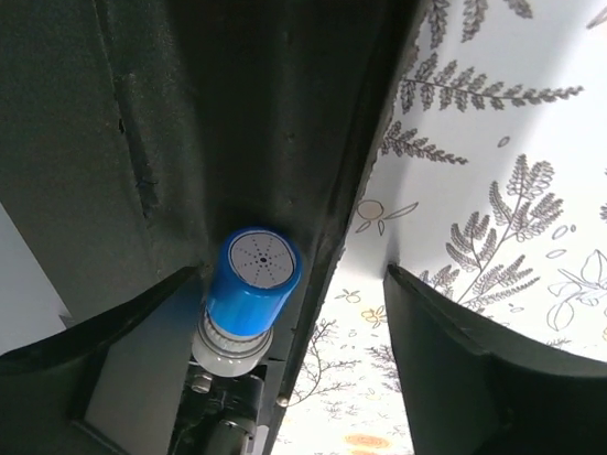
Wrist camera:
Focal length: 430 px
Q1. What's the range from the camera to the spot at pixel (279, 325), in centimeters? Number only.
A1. 20.0

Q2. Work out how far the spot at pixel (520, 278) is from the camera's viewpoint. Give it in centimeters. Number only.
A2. 14.3

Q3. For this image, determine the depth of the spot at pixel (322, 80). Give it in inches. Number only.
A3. 3.9

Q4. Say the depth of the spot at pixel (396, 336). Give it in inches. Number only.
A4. 5.3

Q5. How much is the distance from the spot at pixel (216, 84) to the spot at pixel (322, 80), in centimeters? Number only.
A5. 2.6

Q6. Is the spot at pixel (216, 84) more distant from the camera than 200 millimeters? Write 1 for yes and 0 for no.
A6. 0

